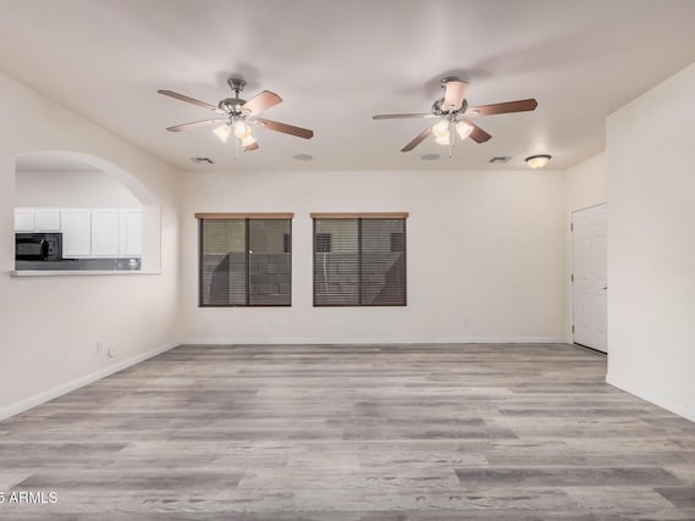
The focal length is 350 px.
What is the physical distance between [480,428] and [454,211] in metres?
3.71

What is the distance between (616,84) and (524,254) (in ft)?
9.98

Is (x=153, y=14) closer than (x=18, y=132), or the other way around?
(x=153, y=14)

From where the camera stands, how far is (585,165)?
499cm

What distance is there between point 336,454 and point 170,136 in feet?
12.5

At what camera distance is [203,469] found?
6.95ft

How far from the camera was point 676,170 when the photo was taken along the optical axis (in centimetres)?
274

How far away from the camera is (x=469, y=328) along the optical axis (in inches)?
218

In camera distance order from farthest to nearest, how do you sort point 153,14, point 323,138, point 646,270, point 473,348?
point 473,348
point 323,138
point 646,270
point 153,14

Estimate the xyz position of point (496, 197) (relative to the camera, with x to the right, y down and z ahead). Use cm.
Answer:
(239, -101, 556)

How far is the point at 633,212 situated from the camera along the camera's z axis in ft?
10.4

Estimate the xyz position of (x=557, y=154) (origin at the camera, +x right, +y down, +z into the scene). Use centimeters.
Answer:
(287, -145, 472)

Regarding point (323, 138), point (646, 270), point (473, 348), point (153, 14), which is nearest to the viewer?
point (153, 14)

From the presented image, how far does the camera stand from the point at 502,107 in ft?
8.55

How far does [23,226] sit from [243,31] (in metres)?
5.61

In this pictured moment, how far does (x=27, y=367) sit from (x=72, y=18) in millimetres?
2711

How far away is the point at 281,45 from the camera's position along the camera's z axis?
7.93 feet

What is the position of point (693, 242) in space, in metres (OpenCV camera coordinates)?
(2.64, -0.14, 2.60)

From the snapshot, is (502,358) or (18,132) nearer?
(18,132)

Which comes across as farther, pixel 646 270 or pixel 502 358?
pixel 502 358

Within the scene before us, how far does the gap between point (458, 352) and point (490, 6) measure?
409 cm

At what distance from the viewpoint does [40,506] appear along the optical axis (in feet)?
6.00

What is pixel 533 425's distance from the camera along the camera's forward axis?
102 inches
